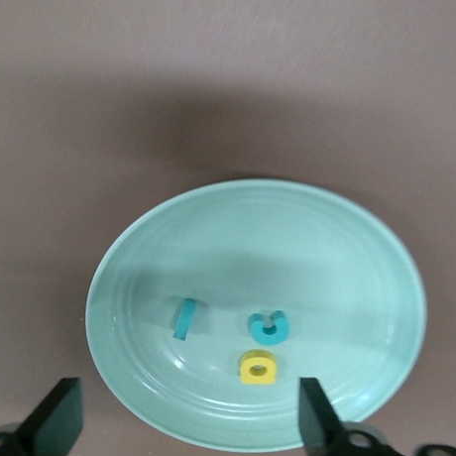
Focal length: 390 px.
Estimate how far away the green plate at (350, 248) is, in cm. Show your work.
Real span ≈ 19.1 cm
Edges: (102, 378), (406, 251)
Apparent span = √((406 − 102)² + (378 − 251)²) = 329 px
Distance = focal length × real span ÷ apparent span = 390 × 19.1 ÷ 329 = 22.6 cm
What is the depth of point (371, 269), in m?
0.22
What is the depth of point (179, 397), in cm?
26.6
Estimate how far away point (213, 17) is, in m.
0.18
